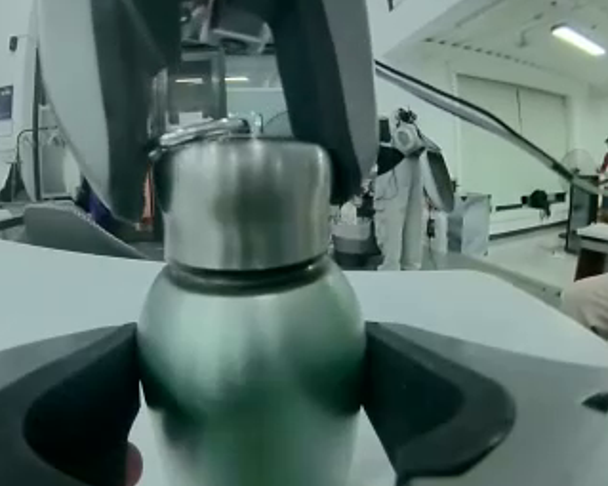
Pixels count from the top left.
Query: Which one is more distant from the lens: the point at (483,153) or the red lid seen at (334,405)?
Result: No red lid in this image.
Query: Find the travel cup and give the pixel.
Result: (250,353)
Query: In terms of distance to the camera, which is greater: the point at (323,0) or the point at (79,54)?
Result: The point at (323,0).
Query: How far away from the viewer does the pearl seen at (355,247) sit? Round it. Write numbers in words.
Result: Not in the image.
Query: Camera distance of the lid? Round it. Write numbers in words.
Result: Seven centimetres.
